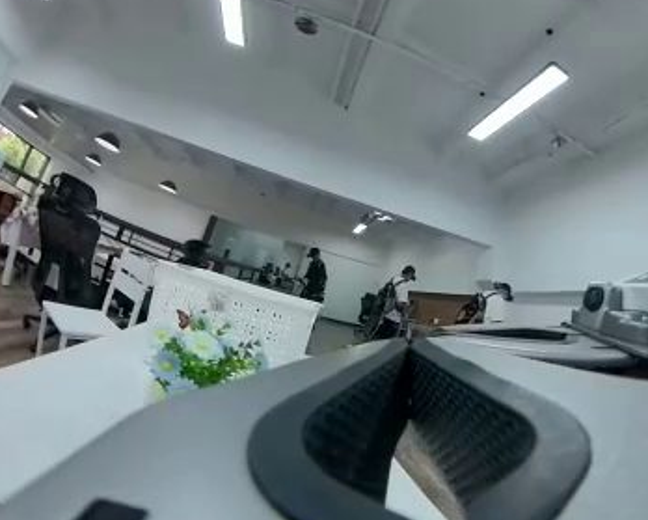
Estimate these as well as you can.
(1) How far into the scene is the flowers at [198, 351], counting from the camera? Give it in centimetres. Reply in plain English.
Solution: The flowers at [198, 351] sits 35.6 cm from the camera.
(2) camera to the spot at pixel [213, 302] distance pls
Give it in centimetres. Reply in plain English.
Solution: The spot at pixel [213, 302] appears at a camera distance of 57.0 cm.
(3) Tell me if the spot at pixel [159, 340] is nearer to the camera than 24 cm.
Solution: no
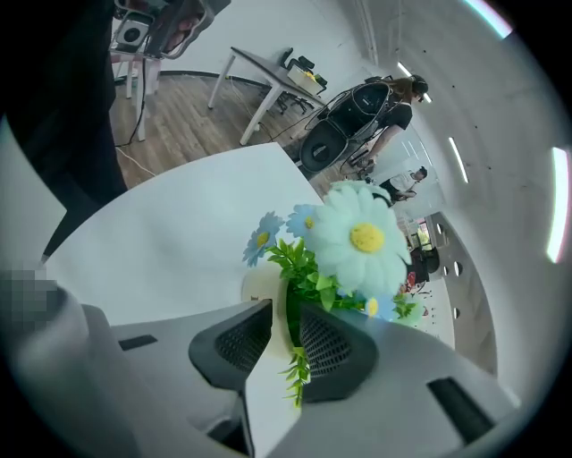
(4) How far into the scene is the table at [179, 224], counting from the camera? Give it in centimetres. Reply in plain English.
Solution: The table at [179, 224] sits 14.9 cm from the camera.
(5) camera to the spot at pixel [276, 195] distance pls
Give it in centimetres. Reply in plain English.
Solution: The spot at pixel [276, 195] appears at a camera distance of 27.0 cm.
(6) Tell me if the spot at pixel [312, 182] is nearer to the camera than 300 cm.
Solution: yes
